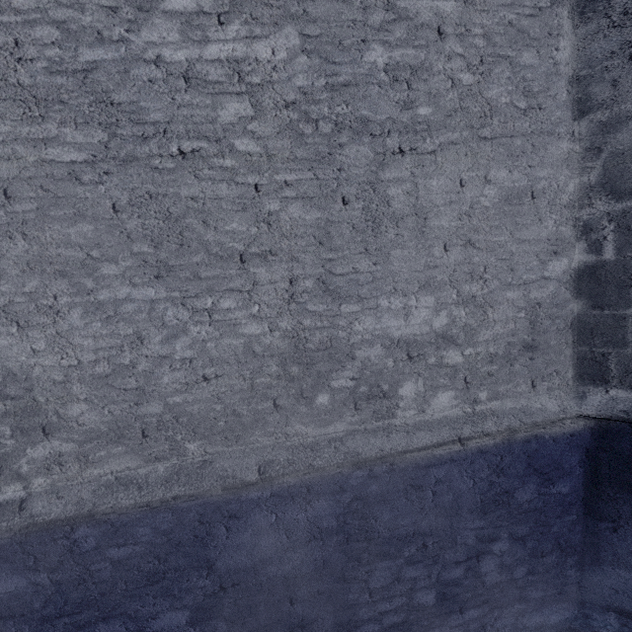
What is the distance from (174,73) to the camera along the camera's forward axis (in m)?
2.16

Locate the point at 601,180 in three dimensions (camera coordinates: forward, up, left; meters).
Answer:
(2.61, 1.12, -2.36)

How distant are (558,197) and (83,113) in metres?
3.66

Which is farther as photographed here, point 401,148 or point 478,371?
point 478,371

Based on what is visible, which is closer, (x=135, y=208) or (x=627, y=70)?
(x=135, y=208)

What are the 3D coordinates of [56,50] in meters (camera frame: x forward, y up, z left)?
(2.04, 1.72, 1.68)

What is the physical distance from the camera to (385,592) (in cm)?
262

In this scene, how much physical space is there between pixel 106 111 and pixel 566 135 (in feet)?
11.6

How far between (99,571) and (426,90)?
425cm

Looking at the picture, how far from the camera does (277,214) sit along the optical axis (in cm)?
234

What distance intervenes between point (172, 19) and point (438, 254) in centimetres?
251

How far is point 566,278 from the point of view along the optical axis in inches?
109

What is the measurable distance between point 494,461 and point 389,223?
7.00 ft

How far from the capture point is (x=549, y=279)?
2738 millimetres

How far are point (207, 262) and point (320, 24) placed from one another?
1.89 m

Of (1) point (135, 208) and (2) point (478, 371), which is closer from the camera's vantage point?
(1) point (135, 208)

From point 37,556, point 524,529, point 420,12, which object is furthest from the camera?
point 524,529

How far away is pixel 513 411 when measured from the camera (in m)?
2.76

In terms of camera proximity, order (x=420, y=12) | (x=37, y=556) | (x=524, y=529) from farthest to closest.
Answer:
(x=524, y=529)
(x=420, y=12)
(x=37, y=556)

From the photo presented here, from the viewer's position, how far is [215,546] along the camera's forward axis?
232cm

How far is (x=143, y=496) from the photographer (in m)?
2.25

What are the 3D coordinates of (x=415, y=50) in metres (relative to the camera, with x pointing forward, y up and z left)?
(2.39, 2.01, -0.75)

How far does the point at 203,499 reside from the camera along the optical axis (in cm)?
227
